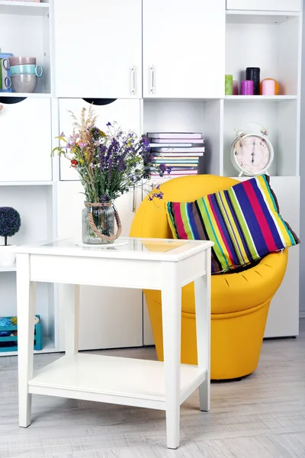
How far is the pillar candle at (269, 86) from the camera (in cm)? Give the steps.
Edges: (268, 78), (268, 95)
True size ≈ 9.5 cm
Size in the image = 95 - 78 = 17 px
Focal length ≈ 650 px
Distance = focal length · true size / size in the image = 650 · 9.5 / 17 = 363.2 cm
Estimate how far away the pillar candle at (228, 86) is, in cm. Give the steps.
Edges: (228, 74), (228, 95)
True size ≈ 11.6 cm
Size in the image = 95 - 74 = 21 px
Distance = focal length · true size / size in the image = 650 · 11.6 / 21 = 359.0 cm
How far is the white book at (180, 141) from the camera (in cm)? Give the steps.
Edges: (151, 141), (203, 141)
True size ≈ 28.5 cm
Size in the image = 203 - 151 = 52 px
Distance = focal length · true size / size in the image = 650 · 28.5 / 52 = 356.2 cm
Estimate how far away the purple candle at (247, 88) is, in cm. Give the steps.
Edges: (246, 80), (246, 95)
True size ≈ 8.9 cm
Size in the image = 95 - 80 = 15 px
Distance = focal length · true size / size in the image = 650 · 8.9 / 15 = 385.7 cm
